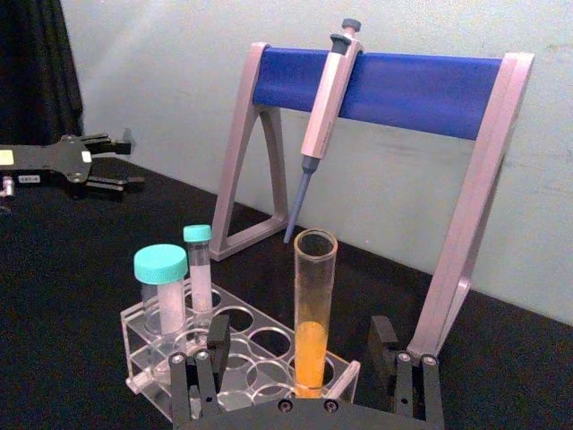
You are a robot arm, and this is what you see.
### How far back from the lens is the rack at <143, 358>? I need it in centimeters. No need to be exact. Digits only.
26

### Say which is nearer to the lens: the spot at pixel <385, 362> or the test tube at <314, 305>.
spot at pixel <385, 362>

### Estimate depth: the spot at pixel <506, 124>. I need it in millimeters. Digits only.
278

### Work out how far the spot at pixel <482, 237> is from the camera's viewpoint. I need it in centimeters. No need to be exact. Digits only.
40

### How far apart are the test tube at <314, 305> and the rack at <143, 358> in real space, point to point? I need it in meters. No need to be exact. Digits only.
0.17

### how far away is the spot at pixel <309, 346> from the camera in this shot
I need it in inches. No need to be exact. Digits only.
7

